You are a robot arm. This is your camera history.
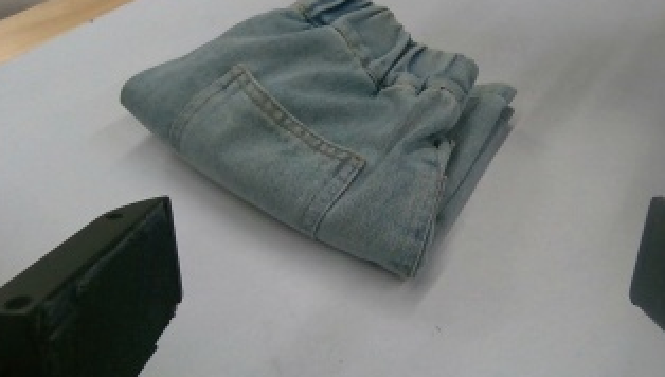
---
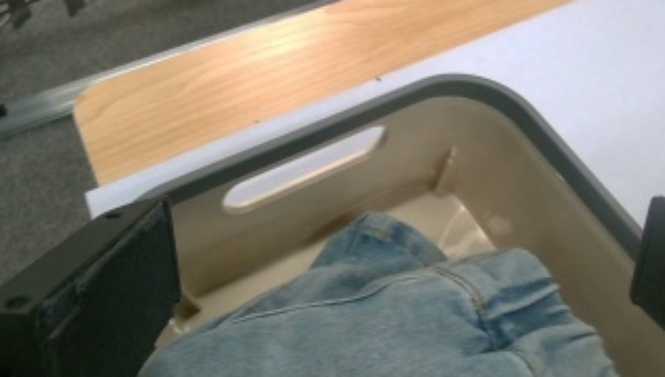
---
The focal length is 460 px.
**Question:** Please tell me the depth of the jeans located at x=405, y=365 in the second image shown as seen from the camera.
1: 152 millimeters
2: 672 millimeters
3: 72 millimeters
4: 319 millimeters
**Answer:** 1

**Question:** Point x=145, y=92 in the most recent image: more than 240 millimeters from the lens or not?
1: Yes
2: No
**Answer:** 1

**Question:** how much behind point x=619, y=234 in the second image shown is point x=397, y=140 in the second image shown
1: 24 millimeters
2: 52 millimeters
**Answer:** 2

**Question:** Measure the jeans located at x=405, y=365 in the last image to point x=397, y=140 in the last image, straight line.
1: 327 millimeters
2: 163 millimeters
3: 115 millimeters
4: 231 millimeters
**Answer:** 3

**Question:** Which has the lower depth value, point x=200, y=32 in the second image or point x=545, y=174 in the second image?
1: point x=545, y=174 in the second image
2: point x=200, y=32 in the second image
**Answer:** 1

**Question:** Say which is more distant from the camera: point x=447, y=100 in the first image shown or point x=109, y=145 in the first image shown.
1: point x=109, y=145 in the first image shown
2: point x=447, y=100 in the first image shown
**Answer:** 1

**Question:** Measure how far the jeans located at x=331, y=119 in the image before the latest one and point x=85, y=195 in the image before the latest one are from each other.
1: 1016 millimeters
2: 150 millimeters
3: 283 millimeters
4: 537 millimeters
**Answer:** 2

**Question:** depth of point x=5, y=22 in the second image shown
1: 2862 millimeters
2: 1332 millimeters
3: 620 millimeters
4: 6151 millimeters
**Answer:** 2

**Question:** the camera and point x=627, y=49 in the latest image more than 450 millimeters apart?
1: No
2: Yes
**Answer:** 1

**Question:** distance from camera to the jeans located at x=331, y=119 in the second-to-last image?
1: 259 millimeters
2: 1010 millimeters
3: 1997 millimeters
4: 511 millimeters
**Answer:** 1

